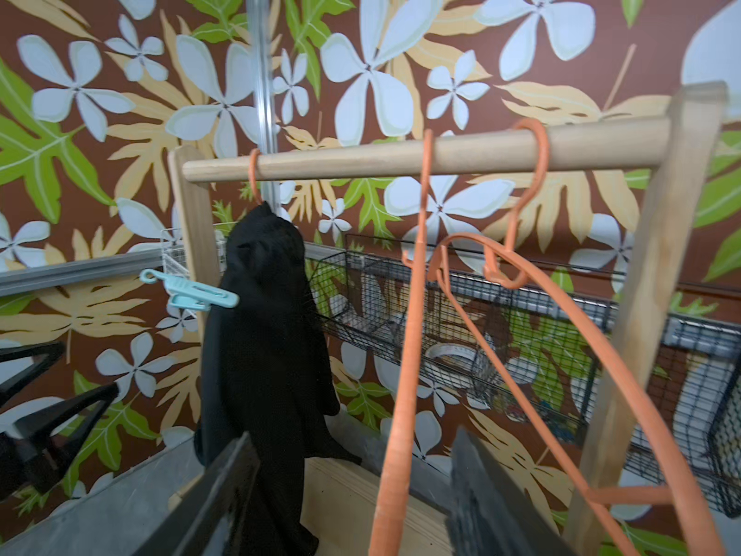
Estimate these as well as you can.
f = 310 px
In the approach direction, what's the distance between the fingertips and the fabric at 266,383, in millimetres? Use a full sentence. Along the gripper's pointing direction, the fabric at 266,383 lies ahead of the fingertips by 192mm.
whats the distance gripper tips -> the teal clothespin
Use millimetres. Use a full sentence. The Euclidean distance from the gripper fingertips to the teal clothespin is 227mm.
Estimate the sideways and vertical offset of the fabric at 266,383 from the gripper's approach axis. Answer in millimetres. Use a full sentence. The in-plane displacement from the gripper axis to the fabric at 266,383 amounts to 90mm left and 159mm down.
